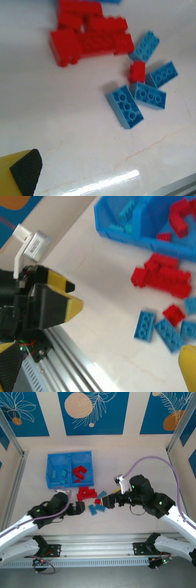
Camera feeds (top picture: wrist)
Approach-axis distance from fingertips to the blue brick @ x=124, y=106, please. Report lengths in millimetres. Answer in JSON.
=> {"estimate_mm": 152}
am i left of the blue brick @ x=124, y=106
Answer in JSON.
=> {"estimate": true}
